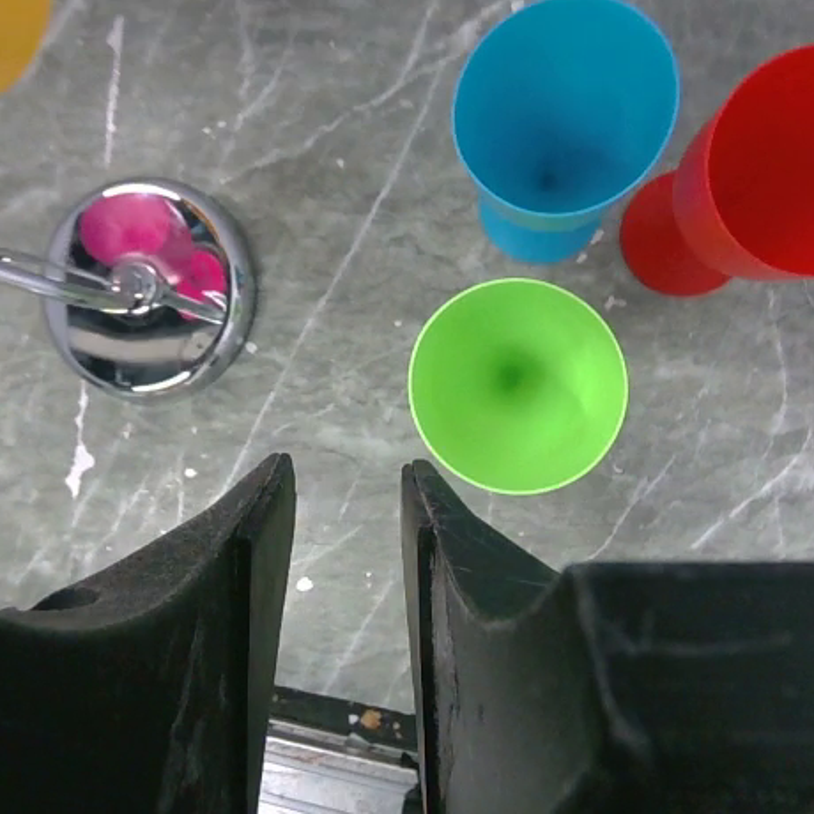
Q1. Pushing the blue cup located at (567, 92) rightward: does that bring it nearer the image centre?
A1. no

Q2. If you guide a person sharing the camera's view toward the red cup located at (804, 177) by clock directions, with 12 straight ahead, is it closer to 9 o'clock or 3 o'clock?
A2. 3 o'clock

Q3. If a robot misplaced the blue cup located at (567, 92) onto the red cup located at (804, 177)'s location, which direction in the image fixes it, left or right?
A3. left

